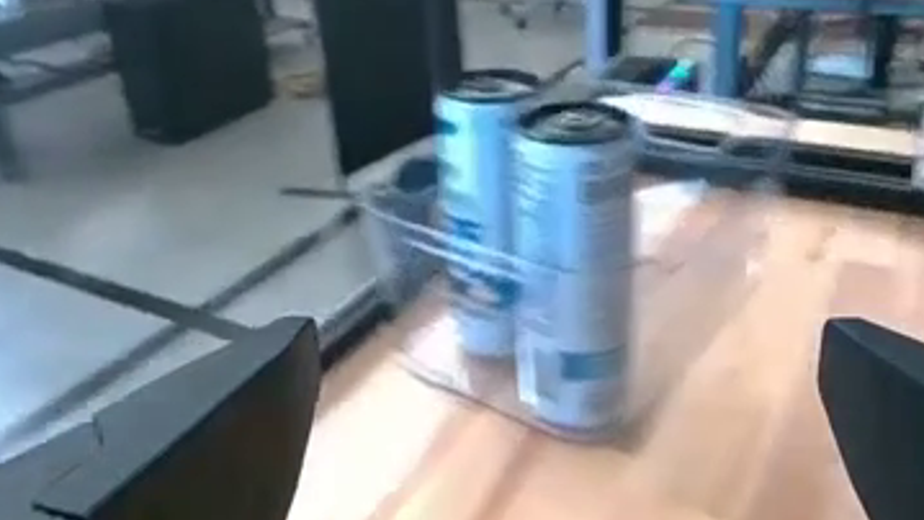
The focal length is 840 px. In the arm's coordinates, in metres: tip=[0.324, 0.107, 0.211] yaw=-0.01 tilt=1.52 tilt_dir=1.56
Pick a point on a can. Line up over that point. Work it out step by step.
Can: pixel (577, 137)
Spot straight below the gripper: below the image
Gap right in the image ≈ 0.018 m
Gap up in the image ≈ 0.254 m
Image right, in the arm's axes = (cos(yaw), sin(yaw)) = (cos(-0.01), sin(-0.01)) = (1.000, -0.010)
Image up, in the arm's axes = (-sin(yaw), cos(yaw)) = (0.010, 1.000)
Move = gap right * image right + gap up * image up = 0.018 * (1.000, -0.010) + 0.254 * (0.010, 1.000) = (0.021, 0.254) m
Goal = tip + move = (0.324, 0.107) + (0.021, 0.254) = (0.345, 0.361) m
Distance to move = sqrt(0.021^2 + 0.254^2) = 0.255 m
Lined up to begin with (within 0.02 m)? 0.255 >= 0.02, so no
